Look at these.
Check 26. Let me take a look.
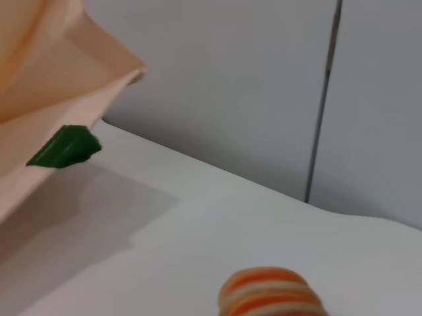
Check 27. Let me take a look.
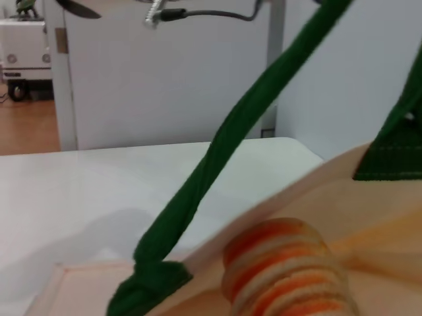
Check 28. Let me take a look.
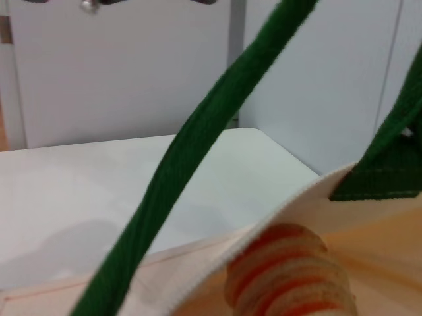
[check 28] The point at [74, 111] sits 0.802 m from the camera.
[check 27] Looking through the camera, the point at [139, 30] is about 0.800 m away.
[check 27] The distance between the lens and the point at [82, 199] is 0.630 m.
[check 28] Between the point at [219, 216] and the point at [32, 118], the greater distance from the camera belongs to the point at [32, 118].
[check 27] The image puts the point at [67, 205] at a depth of 0.610 m.
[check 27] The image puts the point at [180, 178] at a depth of 0.712 m.
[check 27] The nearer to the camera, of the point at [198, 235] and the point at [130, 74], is the point at [198, 235].
